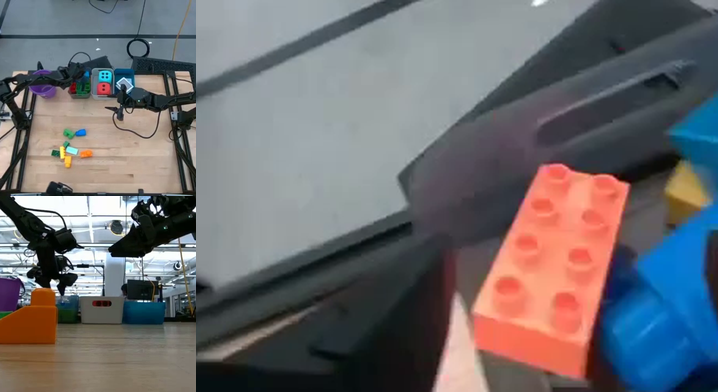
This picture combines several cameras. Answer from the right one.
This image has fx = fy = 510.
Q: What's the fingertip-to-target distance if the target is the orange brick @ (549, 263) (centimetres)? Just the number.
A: 2.9
